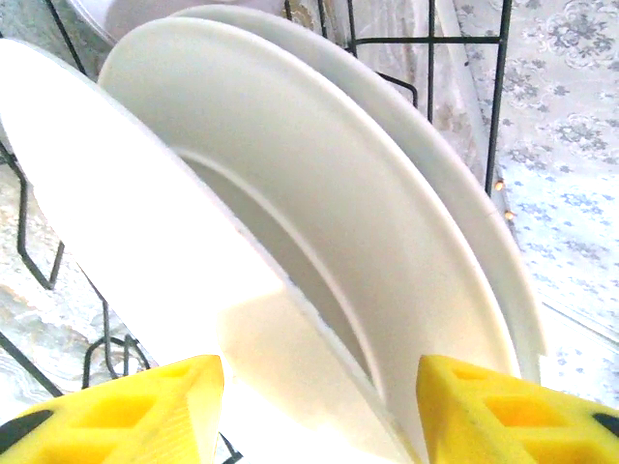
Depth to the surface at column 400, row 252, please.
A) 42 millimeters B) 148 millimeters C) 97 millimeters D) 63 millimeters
C)
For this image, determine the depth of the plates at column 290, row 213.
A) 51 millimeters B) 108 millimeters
B)
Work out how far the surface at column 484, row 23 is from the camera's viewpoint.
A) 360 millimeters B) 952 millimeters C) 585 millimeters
A)
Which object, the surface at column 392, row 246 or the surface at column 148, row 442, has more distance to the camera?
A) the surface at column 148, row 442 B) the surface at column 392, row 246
B)
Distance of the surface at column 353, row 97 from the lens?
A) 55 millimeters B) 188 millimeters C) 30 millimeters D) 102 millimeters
D)
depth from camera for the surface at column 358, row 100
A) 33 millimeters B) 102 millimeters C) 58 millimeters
B)
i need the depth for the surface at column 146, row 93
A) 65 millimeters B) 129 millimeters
B)
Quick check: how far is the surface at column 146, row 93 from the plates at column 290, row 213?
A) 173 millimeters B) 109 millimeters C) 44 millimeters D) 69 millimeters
D)
